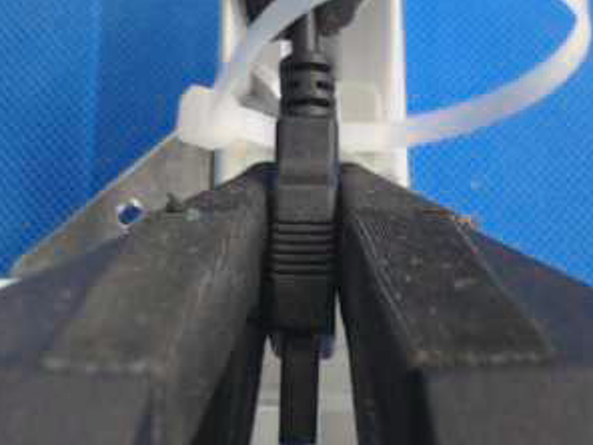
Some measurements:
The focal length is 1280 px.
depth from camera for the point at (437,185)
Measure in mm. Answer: 221 millimetres
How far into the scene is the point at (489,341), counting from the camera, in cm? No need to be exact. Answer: 8 centimetres
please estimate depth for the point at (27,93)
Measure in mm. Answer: 225 millimetres
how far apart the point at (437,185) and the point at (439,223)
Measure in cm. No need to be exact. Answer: 10 centimetres
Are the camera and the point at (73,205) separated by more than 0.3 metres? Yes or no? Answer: no
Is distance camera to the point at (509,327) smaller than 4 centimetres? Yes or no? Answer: no
